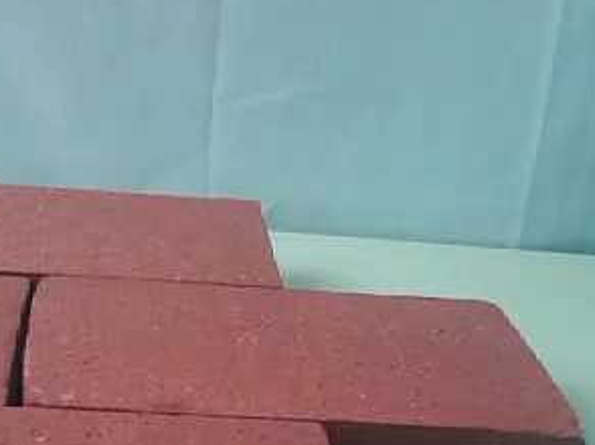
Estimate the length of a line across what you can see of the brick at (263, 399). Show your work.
True size ≈ 22.7 cm
Edge pixels: (25, 386), (575, 417)
Apparent size = √((575 - 25)² + (417 - 386)²) = 551 px
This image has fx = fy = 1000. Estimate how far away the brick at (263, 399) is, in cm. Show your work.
Distance = focal length · true size / apparent size = 1000 · 22.7 / 551 = 41.2 cm
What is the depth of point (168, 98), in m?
0.654
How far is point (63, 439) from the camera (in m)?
0.369
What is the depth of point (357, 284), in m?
0.619
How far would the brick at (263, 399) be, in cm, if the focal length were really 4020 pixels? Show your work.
Distance = focal length · true size / apparent size = 4020 · 22.7 / 551 = 165.6 cm
